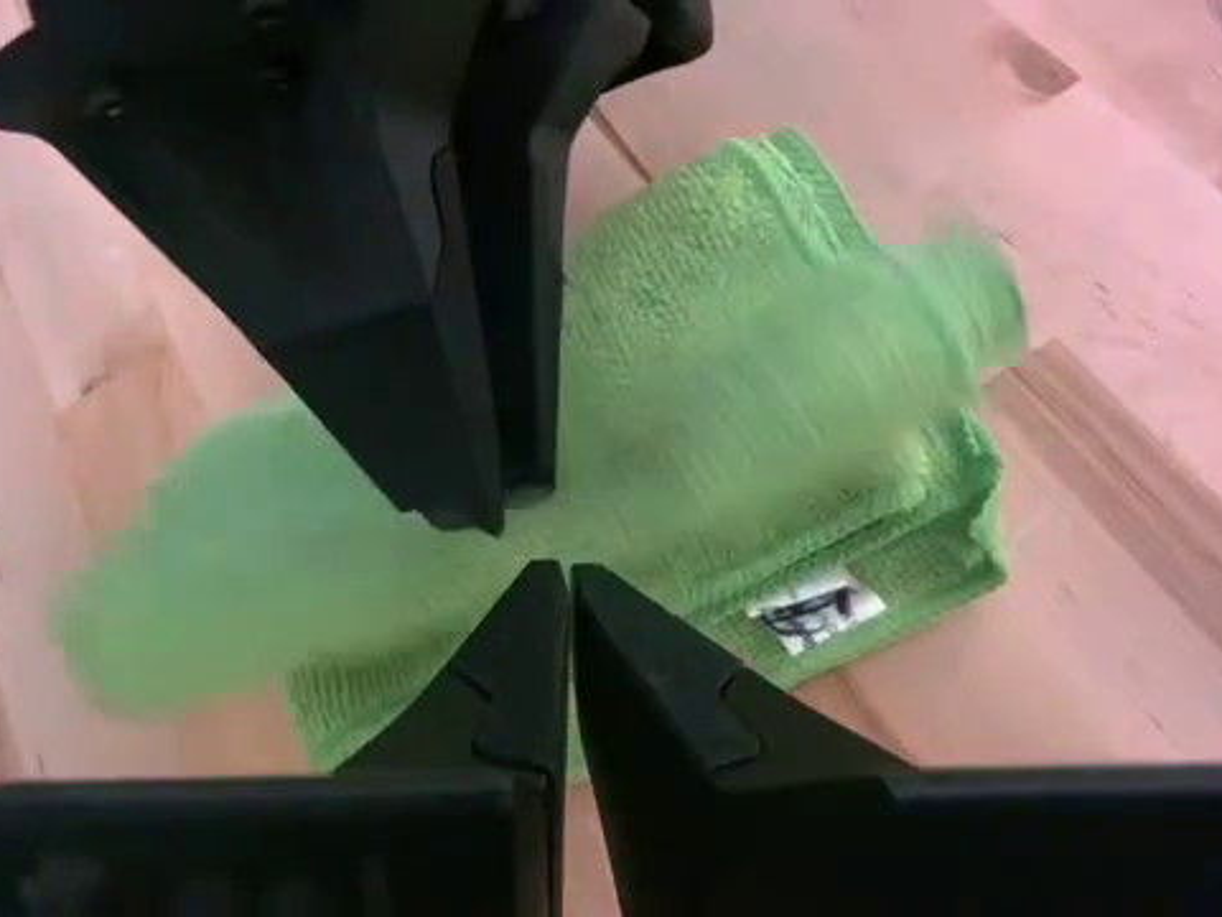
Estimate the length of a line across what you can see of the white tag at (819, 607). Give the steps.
Physical span ≈ 2.0 cm
Opposite edges: (771, 632), (864, 586)
Span in pixels = √((864 − 771)² + (632 − 586)²) = 104 px
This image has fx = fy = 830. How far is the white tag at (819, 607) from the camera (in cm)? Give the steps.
Depth = focal length × physical span / span in pixels = 830 × 2.0 / 104 = 16.0 cm
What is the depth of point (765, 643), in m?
0.165
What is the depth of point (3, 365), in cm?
25.8
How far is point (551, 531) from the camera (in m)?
0.165
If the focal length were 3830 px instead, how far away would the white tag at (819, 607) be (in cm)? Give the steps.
Depth = focal length × physical span / span in pixels = 3830 × 2.0 / 104 = 73.7 cm
